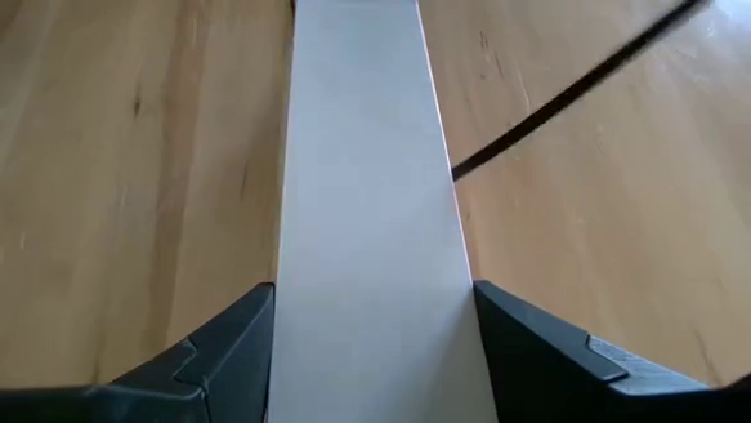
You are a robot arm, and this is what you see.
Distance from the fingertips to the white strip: 2.6 cm.
